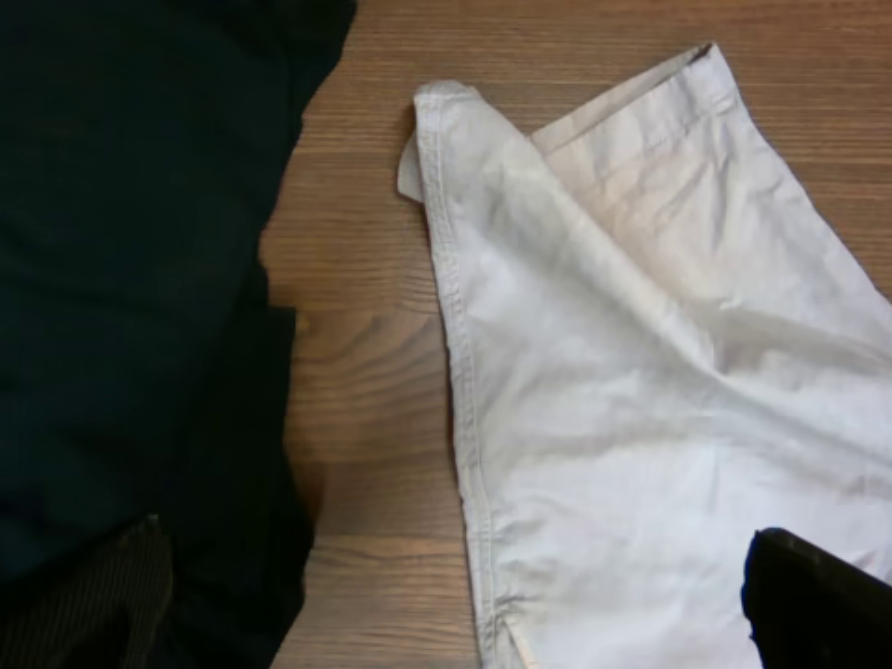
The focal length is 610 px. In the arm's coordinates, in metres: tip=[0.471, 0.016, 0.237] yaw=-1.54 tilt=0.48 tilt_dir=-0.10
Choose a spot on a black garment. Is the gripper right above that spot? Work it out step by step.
Black garment: at (80, 121)
Spot straight below the gripper: (431, 407)
Gap right in the picture ≈ -0.178 m
Gap up in the picture ≈ 0.146 m
Picture right, in the arm's axes = (cos(yaw), sin(yaw)) = (cos(-1.54), sin(-1.54)) = (0.031, -1.000)
Picture up, in the arm's axes = (-sin(yaw), cos(yaw)) = (1.000, 0.031)
Move = gap right × picture right + gap up × picture up = -0.178 × (0.031, -1.000) + 0.146 × (1.000, 0.031) = (0.140, 0.183) m
Target = tip + move = (0.471, 0.016) + (0.140, 0.183) = (0.611, 0.199) m
Length of the move = √(0.140² + 0.183²) = 0.230 m
Lined up (within 0.02 m)? 0.230 ≥ 0.02, so no
